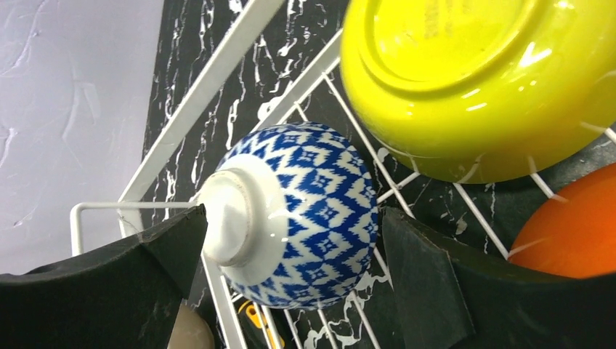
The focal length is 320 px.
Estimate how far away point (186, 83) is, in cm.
38.9
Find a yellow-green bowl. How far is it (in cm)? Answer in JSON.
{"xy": [480, 76], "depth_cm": 9.3}
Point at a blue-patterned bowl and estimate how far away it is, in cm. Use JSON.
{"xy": [288, 194], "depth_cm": 14.9}
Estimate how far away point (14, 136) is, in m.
0.380
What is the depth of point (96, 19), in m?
0.411
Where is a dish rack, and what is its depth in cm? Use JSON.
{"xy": [250, 22], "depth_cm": 14.5}
